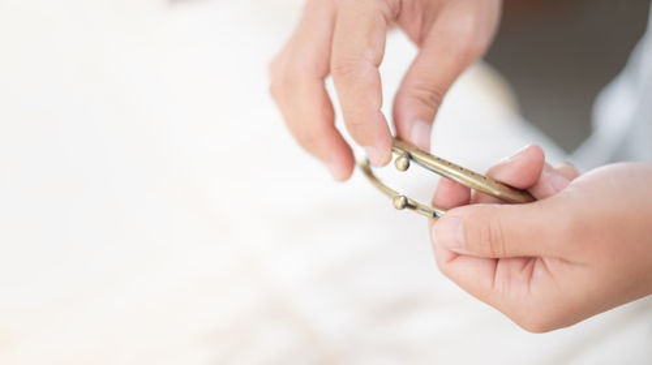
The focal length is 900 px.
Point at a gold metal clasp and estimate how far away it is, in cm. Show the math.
Position in the image: (442, 171)
Edge pixels: (360, 166), (533, 198)
Size in pixels = √((533 - 360)² + (198 - 166)²) = 176 px
Physical size ≈ 7.8 cm
Distance from the camera = focal length · physical size / size in pixels = 900 · 7.8 / 176 = 39.9 cm
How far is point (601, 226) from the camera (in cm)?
38.0
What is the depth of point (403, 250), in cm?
51.0
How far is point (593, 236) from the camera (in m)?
0.380
